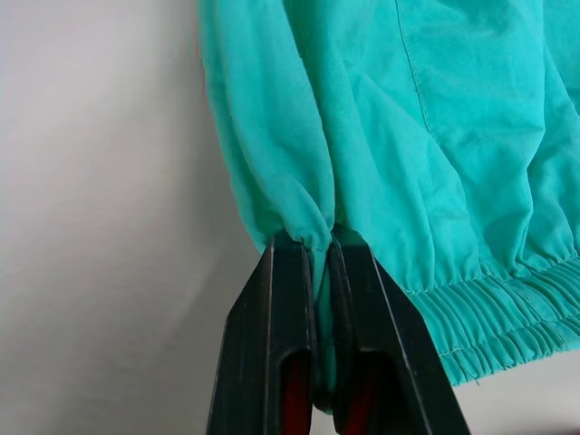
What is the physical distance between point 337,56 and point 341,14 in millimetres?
17

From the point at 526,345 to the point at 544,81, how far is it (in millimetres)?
113

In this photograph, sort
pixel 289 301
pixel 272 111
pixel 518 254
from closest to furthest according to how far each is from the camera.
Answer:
pixel 289 301 < pixel 272 111 < pixel 518 254

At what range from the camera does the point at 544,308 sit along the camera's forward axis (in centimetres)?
10.6

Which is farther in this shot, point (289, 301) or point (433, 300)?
point (433, 300)

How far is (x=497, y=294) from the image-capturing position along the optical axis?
10.8cm

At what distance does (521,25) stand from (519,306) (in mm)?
117

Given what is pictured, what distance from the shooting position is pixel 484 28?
5.61 inches

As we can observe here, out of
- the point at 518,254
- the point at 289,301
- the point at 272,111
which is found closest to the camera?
the point at 289,301

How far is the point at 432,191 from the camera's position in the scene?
0.121 metres

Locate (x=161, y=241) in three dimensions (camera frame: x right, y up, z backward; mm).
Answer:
(-43, -9, -119)

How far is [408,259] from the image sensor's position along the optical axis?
0.109 meters

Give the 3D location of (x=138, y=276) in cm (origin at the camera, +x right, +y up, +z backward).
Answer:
(-4.9, -2.0, -11.5)

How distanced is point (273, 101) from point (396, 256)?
5.8 cm

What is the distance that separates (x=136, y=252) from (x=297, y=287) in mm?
75

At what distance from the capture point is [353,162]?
10.1cm

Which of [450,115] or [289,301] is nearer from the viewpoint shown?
[289,301]

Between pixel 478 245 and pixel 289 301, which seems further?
pixel 478 245

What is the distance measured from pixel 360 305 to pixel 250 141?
4.9 cm

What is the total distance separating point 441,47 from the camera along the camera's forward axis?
137mm

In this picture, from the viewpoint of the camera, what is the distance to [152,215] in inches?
4.81

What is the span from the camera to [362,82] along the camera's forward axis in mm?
118

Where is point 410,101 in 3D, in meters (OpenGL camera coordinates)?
(0.045, 0.042, -0.130)
